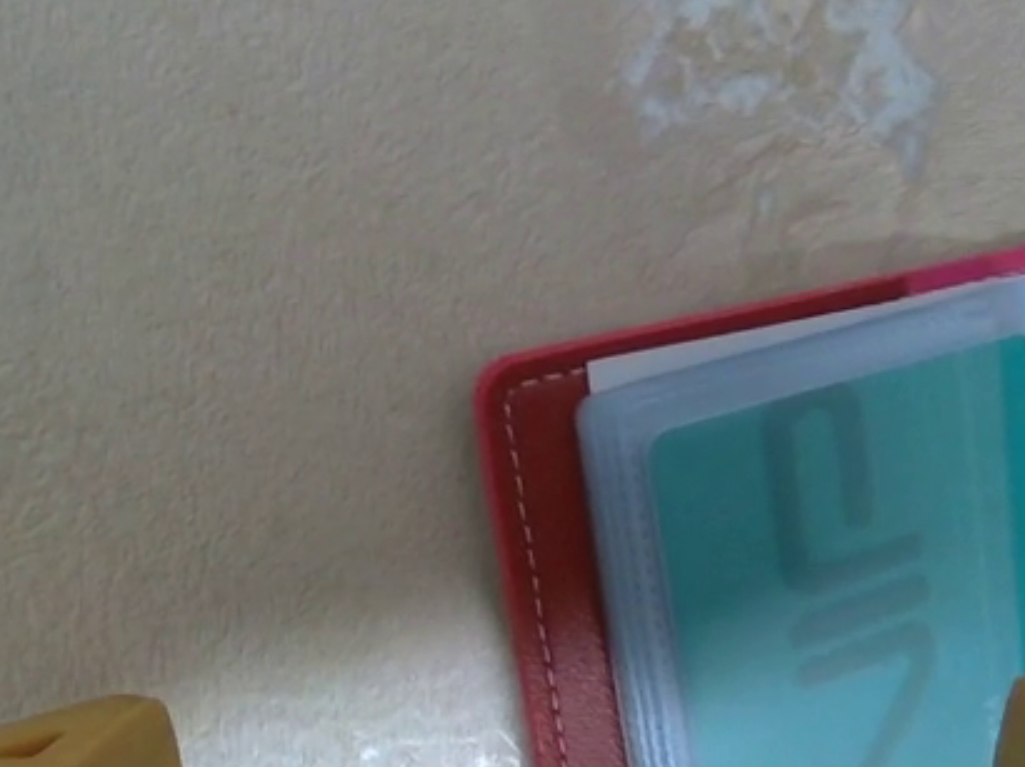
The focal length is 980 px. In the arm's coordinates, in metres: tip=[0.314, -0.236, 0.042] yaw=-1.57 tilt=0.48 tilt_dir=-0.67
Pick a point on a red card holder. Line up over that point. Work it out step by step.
Red card holder: at (526, 398)
Going straight down, the gripper lands at: (515, 643)
Gap right in the picture ≈ 0.000 m
Gap up in the picture ≈ 0.030 m
Picture right, in the arm's axes = (cos(yaw), sin(yaw)) = (cos(-1.57), sin(-1.57)) = (0.001, -1.000)
Picture up, in the arm's axes = (-sin(yaw), cos(yaw)) = (1.000, 0.001)
Move = gap right × picture right + gap up × picture up = 0.000 × (0.001, -1.000) + 0.030 × (1.000, 0.001) = (0.030, 0.000) m
Target = tip + move = (0.314, -0.236) + (0.030, 0.000) = (0.344, -0.236) m
Distance to move = √(0.030² + 0.000²) = 0.030 m
Lined up before moving (within 0.02 m)? 0.030 ≥ 0.02, so no
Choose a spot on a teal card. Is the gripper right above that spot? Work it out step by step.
Teal card: at (856, 535)
Going straight down, the gripper lands at: (515, 643)
Gap right in the picture ≈ 0.039 m
Gap up in the picture ≈ 0.013 m
Picture right, in the arm's axes = (cos(yaw), sin(yaw)) = (cos(-1.57), sin(-1.57)) = (0.001, -1.000)
Picture up, in the arm's axes = (-sin(yaw), cos(yaw)) = (1.000, 0.001)
Move = gap right × picture right + gap up × picture up = 0.039 × (0.001, -1.000) + 0.013 × (1.000, 0.001) = (0.013, -0.039) m
Target = tip + move = (0.314, -0.236) + (0.013, -0.039) = (0.327, -0.275) m
Distance to move = √(0.013² + (-0.039)²) = 0.041 m
Lined up (within 0.02 m)? 0.041 ≥ 0.02, so no
